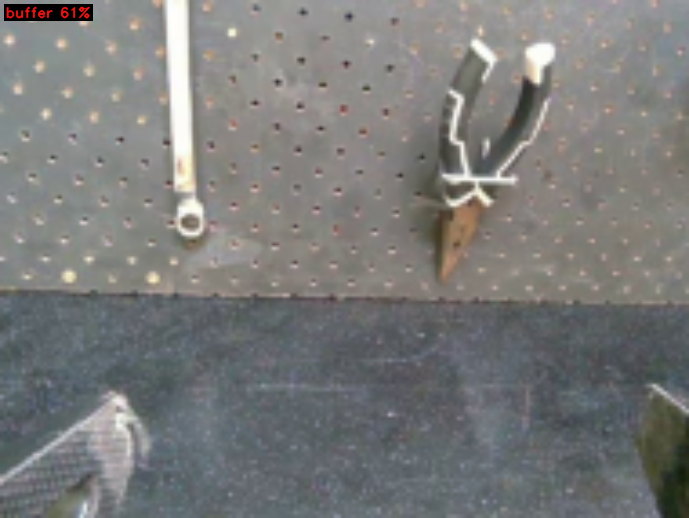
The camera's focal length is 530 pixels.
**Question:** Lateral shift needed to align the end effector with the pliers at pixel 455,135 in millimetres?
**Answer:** 33 millimeters right

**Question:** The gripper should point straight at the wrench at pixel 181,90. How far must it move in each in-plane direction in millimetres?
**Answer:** 128 millimeters left and 9 millimeters up

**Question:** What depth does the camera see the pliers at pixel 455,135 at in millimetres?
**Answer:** 294 millimeters

